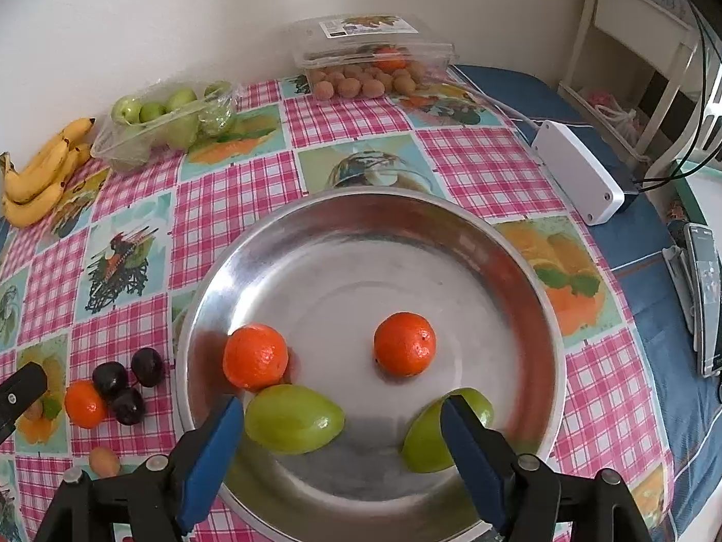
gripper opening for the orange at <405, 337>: 35 millimetres.
